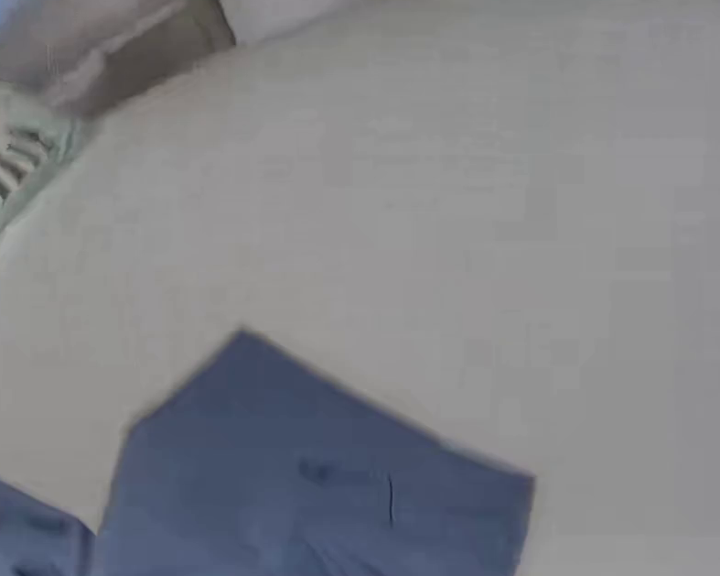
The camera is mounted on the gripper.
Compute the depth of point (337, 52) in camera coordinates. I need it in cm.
65.4
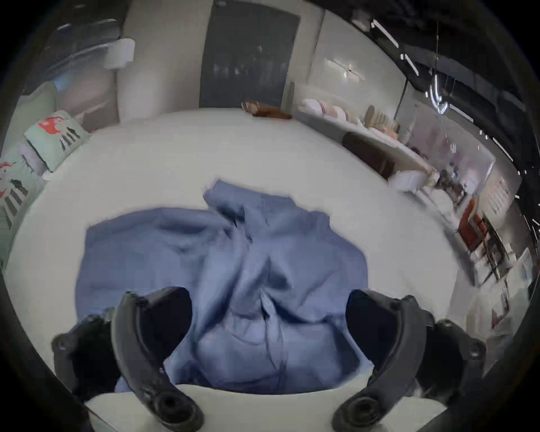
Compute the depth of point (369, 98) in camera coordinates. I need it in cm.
289.6
